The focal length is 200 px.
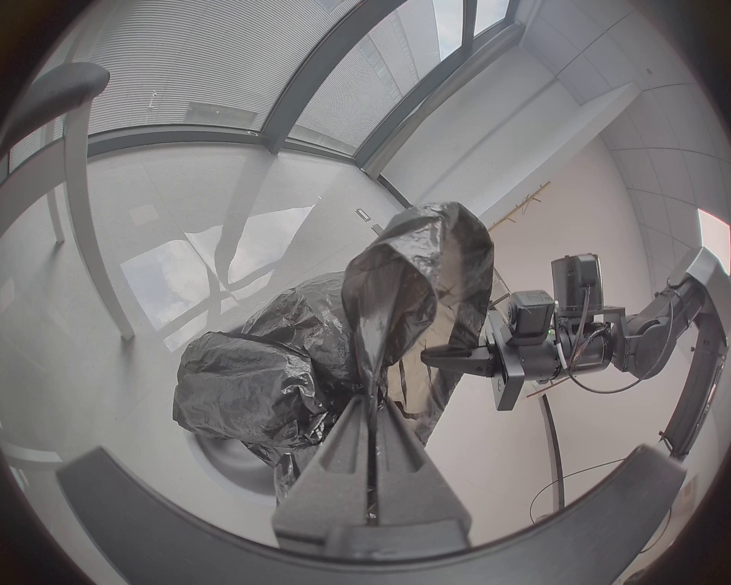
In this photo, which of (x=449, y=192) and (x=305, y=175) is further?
(x=449, y=192)

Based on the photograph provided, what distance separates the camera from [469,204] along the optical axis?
2213mm

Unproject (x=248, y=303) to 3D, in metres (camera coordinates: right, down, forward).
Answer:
(-0.305, 0.027, 0.477)

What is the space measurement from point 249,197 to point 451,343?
86.7 cm

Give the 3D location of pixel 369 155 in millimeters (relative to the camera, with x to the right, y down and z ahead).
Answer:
(59, -1658, 2078)

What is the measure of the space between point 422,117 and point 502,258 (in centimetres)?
199.6

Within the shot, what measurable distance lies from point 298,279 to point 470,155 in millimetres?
2593

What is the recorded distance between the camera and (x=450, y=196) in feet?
7.446

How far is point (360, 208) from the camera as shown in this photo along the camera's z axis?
1.385 meters

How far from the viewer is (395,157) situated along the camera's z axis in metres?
2.205

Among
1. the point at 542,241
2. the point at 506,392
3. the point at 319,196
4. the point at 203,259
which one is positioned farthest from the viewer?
the point at 542,241

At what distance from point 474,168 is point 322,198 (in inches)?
83.01

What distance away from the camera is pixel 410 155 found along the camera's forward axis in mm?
2153

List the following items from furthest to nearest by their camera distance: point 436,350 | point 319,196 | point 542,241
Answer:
point 542,241 → point 319,196 → point 436,350

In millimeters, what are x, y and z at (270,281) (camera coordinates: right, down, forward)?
(-282, -36, 561)

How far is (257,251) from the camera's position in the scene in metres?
0.585

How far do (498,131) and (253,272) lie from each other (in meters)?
2.941

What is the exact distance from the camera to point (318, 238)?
839mm

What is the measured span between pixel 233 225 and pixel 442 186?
2495mm

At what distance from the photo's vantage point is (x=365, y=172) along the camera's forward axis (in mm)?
2182

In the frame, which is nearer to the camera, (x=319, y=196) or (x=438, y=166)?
(x=319, y=196)

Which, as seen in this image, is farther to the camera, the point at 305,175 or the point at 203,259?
the point at 305,175

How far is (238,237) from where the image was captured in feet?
1.834
